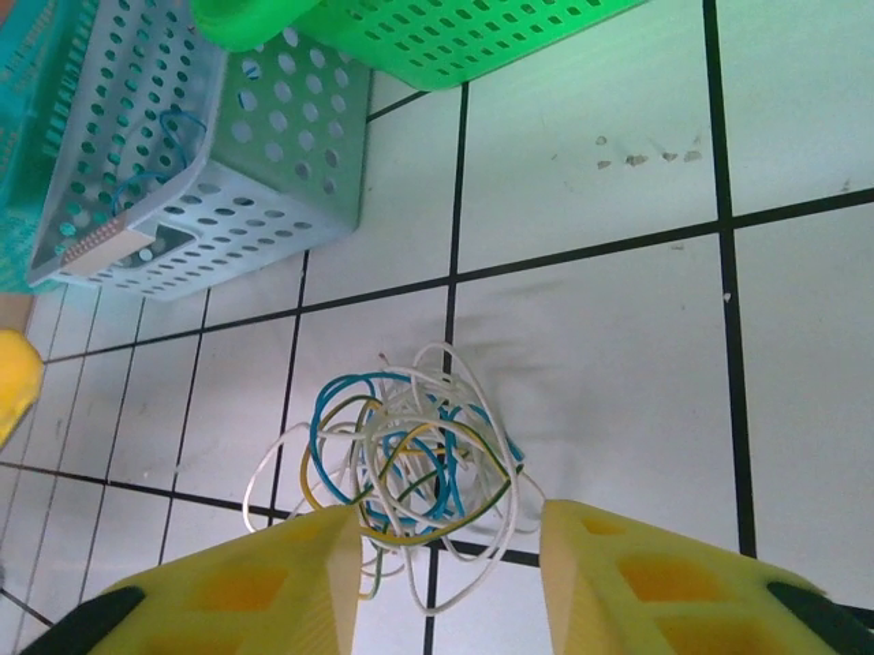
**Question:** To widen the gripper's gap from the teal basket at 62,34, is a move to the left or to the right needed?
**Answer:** right

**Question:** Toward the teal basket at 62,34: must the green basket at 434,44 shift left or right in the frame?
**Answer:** left

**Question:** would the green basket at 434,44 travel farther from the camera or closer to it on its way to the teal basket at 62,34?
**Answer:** farther

